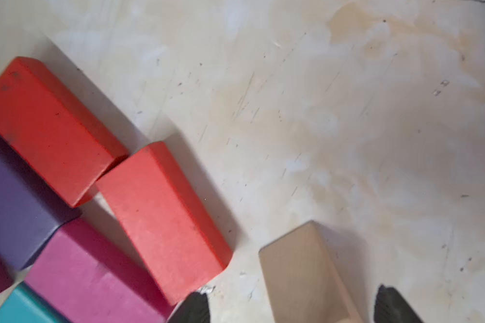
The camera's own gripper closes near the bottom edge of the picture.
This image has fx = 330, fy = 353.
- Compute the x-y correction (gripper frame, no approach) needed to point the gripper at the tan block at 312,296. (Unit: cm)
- Right 0.8 centimeters; down 3.0 centimeters
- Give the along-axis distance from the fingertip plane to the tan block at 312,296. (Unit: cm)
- 2.7 centimeters
